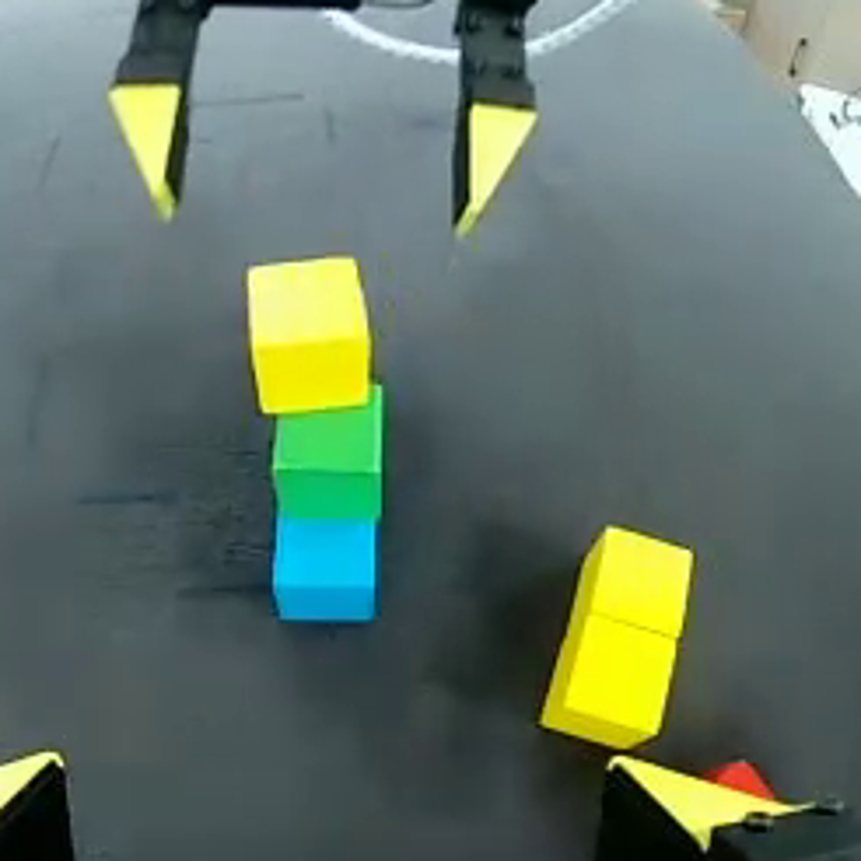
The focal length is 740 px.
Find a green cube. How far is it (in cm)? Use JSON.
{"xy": [323, 449], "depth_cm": 20.3}
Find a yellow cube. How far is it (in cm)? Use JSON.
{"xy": [309, 309], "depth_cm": 18.9}
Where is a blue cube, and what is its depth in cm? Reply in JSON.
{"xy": [323, 554], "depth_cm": 21.9}
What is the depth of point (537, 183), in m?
0.349
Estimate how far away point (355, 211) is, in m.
0.339
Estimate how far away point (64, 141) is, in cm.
38.5
